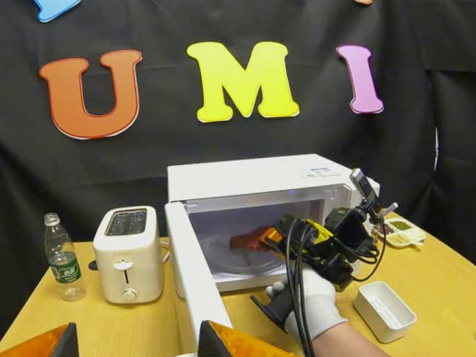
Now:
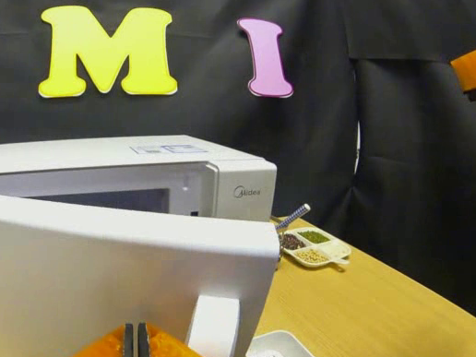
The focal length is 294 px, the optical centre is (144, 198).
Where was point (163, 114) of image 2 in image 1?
[290, 132]
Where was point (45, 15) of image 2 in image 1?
[190, 51]
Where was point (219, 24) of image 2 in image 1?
[322, 52]
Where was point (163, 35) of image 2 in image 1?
[283, 66]
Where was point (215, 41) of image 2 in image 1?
[322, 67]
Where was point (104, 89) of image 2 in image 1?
[246, 113]
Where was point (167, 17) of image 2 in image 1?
[284, 49]
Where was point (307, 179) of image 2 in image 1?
[397, 178]
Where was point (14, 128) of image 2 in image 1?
[182, 146]
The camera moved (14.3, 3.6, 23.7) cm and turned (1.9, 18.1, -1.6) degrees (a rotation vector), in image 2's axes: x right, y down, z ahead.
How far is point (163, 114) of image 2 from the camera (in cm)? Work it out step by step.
Match in image 1: (290, 132)
Lens distortion: too large to triangulate
Estimated depth ≈ 70.7 cm
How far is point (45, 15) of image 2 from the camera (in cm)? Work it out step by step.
Match in image 1: (190, 51)
Lens distortion: too large to triangulate
Estimated depth ≈ 55.5 cm
